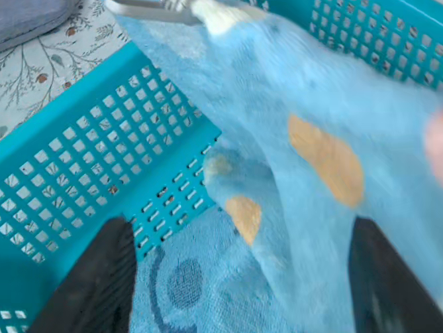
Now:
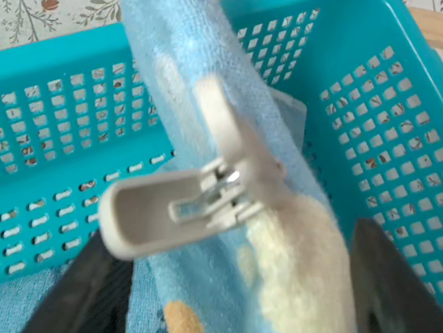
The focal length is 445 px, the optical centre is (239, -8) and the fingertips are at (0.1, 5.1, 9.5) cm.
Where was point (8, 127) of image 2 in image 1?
[80, 160]
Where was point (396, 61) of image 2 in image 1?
out of view
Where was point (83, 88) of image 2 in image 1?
[117, 107]
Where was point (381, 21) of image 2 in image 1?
out of view
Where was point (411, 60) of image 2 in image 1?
out of view
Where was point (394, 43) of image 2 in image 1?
out of view
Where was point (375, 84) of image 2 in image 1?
[329, 3]
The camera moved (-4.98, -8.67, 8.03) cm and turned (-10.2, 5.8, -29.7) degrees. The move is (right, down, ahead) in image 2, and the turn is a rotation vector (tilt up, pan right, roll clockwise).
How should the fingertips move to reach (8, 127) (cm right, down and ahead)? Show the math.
Same point in image 1: (80, 160)
Lens distortion: small
Without the rotation = (80, 160) rotated by (10.2, -5.8, 29.7) degrees = (-9, -28)
Disparity in y = -28 - 127 = -155 px
Pixels from centre = -28 - (-8) = -20 px
Depth = (focal length · move down - pixels from centre · move ahead) / disparity = (445 · (-8.67) - (-20) · 8.03) / (-155) = (-3858.15 - (-160.6)) / (-155) = -3697.55 / (-155) = 23.9 cm
Right of the camera ≈ -12.4 cm
Down from the camera ≈ 6.7 cm
From the fingertips = (right, down, depth) - fingertips = (-12.4, 6.7, 23.9) - (0.1, 5.1, 9.5) = (-12.5, 1.6, 14.4) cm
Between the fingers? no
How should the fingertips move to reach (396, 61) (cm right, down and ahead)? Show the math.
Same point in image 1: out of view, so can't triangulate
Depth ≈ 28.4 cm
Right of the camera ≈ 10.0 cm
Down from the camera ≈ 4.1 cm
From the fingertips = (right, down, depth) - fingertips = (10.0, 4.1, 28.4) - (0.1, 5.1, 9.5) = (9.9, -1.0, 18.9) cm
Between the fingers? no
